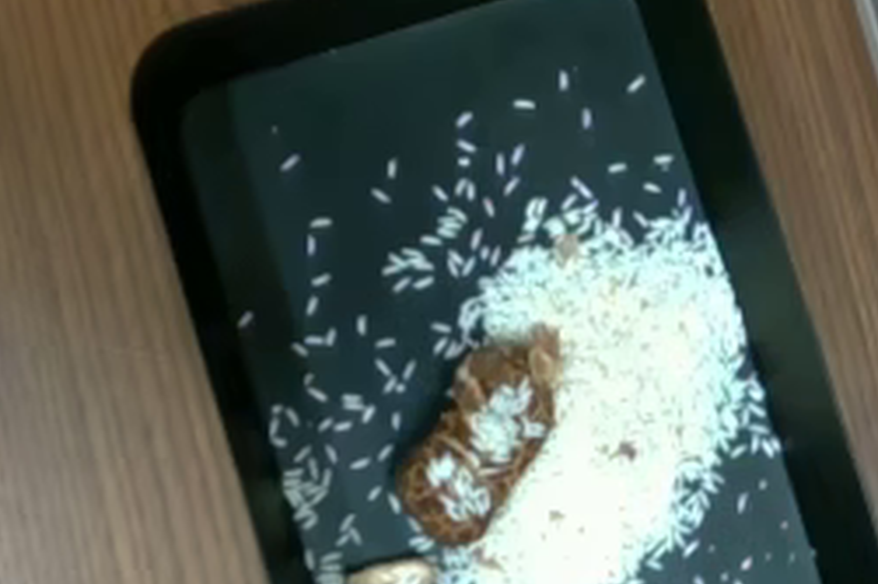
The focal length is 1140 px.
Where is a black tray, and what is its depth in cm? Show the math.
Location: (320, 82)
Edges: (235, 464), (797, 294)
Size in the image = √((797 - 235)² + (464 - 294)²) = 587 px
Physical size ≈ 19.9 cm
Depth = focal length · physical size / size in the image = 1140 · 19.9 / 587 = 38.6 cm
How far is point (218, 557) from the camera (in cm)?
38.9
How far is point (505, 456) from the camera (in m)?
0.36
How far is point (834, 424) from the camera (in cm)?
38.2
